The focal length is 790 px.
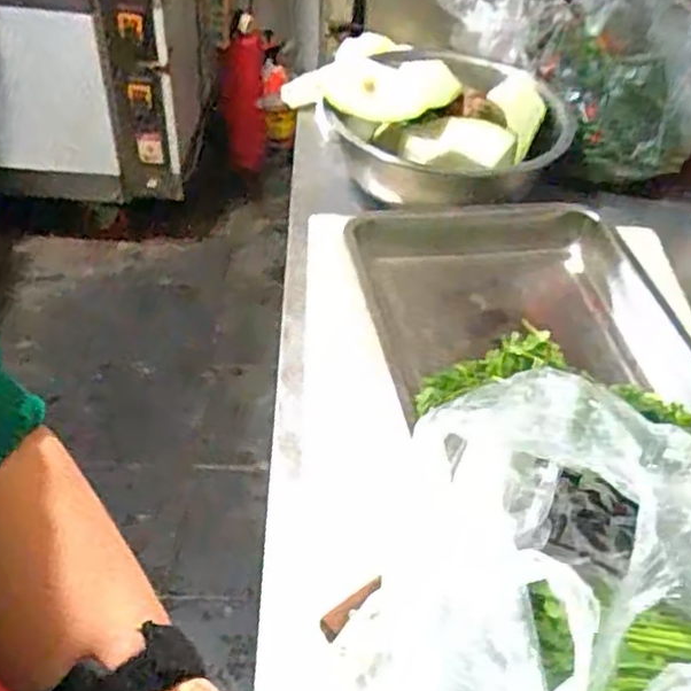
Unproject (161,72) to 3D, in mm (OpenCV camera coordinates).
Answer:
(-430, -630, 1923)

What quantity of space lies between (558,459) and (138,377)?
4.951 feet

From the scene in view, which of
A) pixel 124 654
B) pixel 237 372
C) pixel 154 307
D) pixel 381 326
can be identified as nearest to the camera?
pixel 124 654

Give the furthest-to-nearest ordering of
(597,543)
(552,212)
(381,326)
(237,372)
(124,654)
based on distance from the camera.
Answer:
1. (237,372)
2. (552,212)
3. (381,326)
4. (597,543)
5. (124,654)

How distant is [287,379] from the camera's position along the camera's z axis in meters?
0.767

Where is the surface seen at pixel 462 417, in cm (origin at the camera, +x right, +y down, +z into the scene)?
(7.0, 4.4, 47.3)

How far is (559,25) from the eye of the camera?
980 mm

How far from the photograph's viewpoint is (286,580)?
59.4cm

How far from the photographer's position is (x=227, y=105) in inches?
97.27

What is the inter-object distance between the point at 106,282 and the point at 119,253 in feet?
0.358

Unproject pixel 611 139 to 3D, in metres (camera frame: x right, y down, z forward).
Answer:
(0.336, -0.257, 1.024)

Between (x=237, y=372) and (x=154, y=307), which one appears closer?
(x=237, y=372)

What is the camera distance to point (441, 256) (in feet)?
2.866

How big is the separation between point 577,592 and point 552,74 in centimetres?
82.1

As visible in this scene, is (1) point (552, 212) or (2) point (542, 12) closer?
(1) point (552, 212)

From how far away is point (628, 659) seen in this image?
1.530 ft

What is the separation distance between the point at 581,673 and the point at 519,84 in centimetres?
83.2

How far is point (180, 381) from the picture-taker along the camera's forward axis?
6.099 feet

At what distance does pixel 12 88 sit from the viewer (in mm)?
1928

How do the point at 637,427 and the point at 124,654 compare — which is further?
the point at 637,427

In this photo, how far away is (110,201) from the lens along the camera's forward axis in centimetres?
213.6

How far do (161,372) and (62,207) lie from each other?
0.583m

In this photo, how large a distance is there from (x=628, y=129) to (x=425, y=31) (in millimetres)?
334
